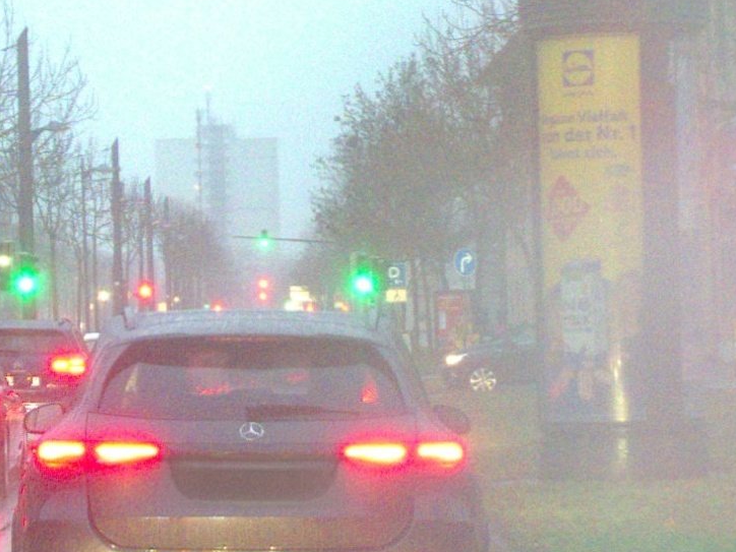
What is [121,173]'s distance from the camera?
42.4ft

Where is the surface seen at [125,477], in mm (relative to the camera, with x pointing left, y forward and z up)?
(897, 12864, -740)

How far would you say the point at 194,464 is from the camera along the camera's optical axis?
12.9 meters

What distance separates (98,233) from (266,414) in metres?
0.91

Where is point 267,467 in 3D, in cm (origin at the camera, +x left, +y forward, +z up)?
(37, 1295, -71)

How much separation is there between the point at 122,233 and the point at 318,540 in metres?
1.34

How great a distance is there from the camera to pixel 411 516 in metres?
13.0

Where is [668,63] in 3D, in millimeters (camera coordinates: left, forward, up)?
(-2634, 30636, 1857)

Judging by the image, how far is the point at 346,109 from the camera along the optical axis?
1296 cm

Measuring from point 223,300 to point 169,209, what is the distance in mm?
388

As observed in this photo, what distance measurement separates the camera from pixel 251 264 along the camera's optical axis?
1297 cm

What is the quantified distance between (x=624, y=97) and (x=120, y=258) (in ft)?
59.5

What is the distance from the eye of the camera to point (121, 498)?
42.3 feet

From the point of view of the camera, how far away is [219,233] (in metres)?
12.9

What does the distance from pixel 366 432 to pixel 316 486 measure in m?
0.27

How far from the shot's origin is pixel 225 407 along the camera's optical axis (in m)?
12.9

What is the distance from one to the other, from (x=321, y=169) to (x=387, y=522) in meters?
1.32

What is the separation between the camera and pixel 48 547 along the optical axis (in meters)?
12.8
